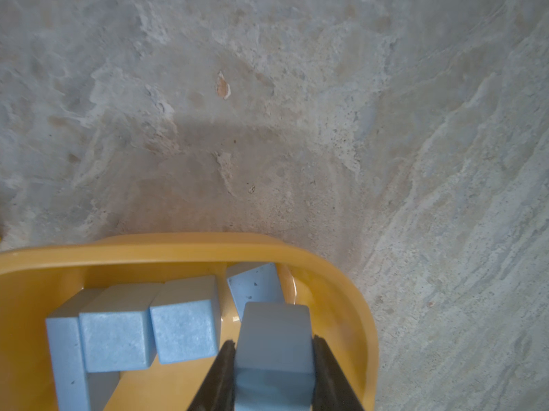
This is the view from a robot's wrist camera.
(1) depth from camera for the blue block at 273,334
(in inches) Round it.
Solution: 3 in
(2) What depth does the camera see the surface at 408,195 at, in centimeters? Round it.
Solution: 16 cm
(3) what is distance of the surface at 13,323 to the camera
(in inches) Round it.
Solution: 4 in
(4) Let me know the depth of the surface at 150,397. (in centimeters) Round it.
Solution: 14 cm
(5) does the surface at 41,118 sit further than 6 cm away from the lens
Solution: yes
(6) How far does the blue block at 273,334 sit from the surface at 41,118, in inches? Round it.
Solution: 6 in
